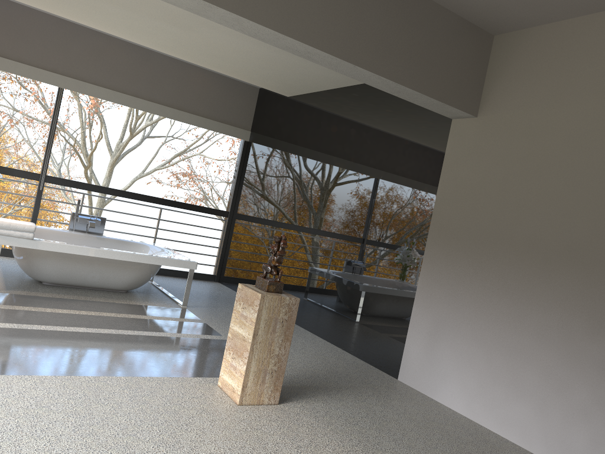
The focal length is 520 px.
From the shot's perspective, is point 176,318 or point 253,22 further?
point 176,318

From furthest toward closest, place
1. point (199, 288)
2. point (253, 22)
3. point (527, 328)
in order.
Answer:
1. point (199, 288)
2. point (527, 328)
3. point (253, 22)

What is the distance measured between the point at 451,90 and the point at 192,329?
120 inches

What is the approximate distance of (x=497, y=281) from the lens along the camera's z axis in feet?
12.8

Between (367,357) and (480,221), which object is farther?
(367,357)

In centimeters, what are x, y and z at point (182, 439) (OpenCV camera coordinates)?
(-60, 109, 261)

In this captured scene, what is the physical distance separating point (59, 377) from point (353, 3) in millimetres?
3014

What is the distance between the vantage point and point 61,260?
205 inches

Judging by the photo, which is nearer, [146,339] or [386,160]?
[146,339]

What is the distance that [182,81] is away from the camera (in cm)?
728

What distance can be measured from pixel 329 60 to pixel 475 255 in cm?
187

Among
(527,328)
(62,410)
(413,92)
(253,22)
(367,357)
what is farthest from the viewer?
(367,357)

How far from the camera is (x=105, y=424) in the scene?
102 inches

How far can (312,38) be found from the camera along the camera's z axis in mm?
3421

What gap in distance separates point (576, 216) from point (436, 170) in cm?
136

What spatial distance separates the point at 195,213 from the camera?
951 cm

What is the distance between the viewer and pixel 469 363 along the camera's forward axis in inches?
156

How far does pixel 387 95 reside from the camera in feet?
17.5

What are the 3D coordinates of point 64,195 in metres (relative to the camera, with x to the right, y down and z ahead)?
(-9.21, -1.02, 20.25)

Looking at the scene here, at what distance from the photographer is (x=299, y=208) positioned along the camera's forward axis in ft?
20.9

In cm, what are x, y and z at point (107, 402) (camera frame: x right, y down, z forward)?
(-107, 99, 287)

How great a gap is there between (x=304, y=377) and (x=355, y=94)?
3.19 meters

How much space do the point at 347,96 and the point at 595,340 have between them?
3.69m
